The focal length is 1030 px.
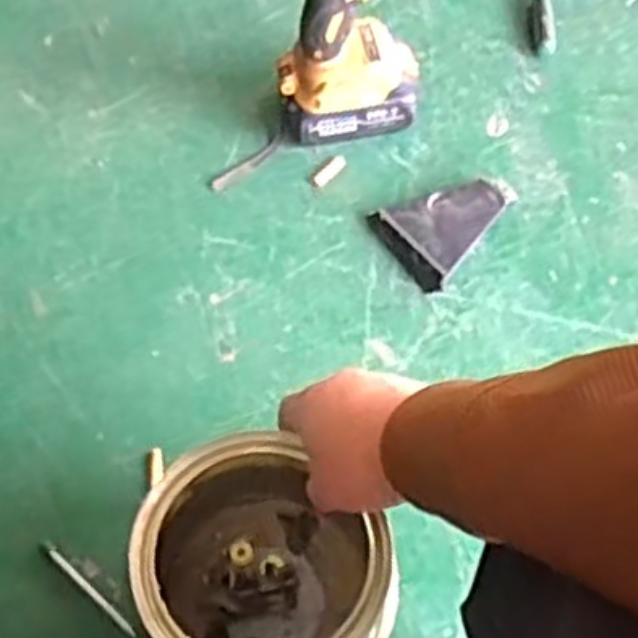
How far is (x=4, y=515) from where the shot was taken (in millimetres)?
796

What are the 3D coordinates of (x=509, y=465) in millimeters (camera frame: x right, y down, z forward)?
(81, 62, 432)

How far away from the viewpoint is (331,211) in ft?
2.981

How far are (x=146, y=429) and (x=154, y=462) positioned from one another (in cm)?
3.2

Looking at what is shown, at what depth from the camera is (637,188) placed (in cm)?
91.9

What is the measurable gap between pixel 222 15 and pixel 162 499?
534 mm

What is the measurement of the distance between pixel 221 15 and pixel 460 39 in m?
0.230

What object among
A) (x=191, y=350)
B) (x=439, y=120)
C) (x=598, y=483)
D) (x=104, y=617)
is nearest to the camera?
(x=598, y=483)

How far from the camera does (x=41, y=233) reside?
90.3cm

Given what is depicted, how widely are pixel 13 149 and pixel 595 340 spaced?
541mm

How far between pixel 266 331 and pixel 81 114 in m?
0.279

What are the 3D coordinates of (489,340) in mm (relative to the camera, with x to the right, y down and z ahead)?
(144, 18, 861)

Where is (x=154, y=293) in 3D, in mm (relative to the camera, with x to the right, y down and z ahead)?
(-140, -21, 880)

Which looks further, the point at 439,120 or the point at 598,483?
the point at 439,120

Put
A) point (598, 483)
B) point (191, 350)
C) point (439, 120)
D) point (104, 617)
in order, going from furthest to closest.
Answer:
point (439, 120) > point (191, 350) > point (104, 617) > point (598, 483)

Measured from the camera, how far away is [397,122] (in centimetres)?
91.6

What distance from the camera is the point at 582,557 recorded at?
1.357 feet

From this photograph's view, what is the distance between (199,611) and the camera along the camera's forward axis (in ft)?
2.509

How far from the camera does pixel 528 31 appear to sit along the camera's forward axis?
0.982 meters

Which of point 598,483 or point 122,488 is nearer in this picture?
point 598,483

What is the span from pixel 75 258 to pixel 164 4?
0.282m

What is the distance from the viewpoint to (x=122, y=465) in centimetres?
81.4

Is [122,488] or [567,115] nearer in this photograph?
[122,488]
